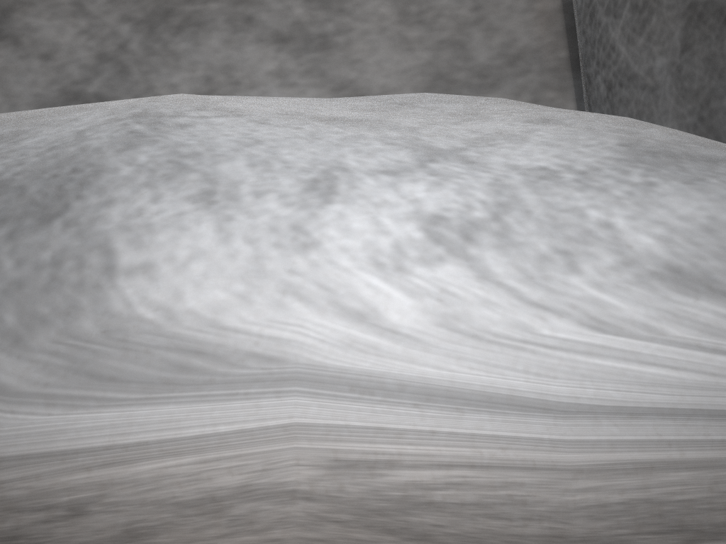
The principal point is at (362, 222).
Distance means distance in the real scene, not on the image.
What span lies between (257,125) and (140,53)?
265mm

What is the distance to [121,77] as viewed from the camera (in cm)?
44

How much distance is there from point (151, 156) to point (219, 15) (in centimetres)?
28

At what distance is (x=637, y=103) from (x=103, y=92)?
35 centimetres

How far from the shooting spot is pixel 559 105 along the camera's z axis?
0.43 metres

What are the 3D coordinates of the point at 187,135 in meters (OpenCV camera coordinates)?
(-0.06, -0.03, 0.20)

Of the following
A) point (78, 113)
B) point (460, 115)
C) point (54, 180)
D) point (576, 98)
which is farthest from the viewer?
point (576, 98)

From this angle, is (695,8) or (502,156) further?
(695,8)

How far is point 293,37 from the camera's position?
1.44 ft

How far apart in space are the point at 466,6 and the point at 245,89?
16 centimetres

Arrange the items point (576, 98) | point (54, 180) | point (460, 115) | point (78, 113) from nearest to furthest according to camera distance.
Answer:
point (54, 180) → point (78, 113) → point (460, 115) → point (576, 98)

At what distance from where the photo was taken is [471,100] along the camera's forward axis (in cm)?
30

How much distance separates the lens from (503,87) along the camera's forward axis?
0.43 metres

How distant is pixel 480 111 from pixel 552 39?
19 cm

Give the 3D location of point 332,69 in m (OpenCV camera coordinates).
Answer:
(-0.02, -0.11, 0.44)

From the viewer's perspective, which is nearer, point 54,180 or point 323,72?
point 54,180

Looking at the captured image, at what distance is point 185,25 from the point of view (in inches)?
17.4

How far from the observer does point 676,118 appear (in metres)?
0.34

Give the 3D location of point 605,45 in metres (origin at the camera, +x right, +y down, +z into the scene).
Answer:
(0.15, -0.11, 0.38)

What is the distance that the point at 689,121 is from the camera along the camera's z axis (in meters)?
0.34

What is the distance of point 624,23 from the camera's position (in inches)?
14.3

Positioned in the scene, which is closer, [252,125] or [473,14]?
[252,125]

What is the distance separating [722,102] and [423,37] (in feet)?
0.64
